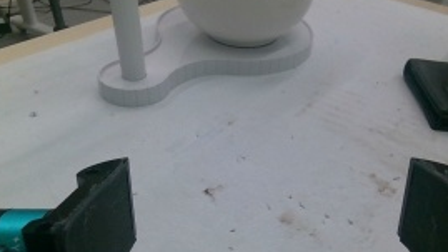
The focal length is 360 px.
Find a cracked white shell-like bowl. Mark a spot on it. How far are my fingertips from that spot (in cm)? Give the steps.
Where the fingertips would meet: at (265, 199), depth ≈ 11.4 cm
Cracked white shell-like bowl: at (245, 9), depth ≈ 30.5 cm
Ahead = object depth - fingertip depth = 30.5 - 11.4 = 19.1 cm
Right of the fingertips ≈ -0.1 cm
Down from the fingertips ≈ -14.8 cm
Total distance = √(ahead² + right² + down²) = √(19.1² + (-0.1)² + (-14.8)²) = 24.2 cm
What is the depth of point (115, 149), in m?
0.251
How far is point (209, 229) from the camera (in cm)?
20.6
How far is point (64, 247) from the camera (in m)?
0.069
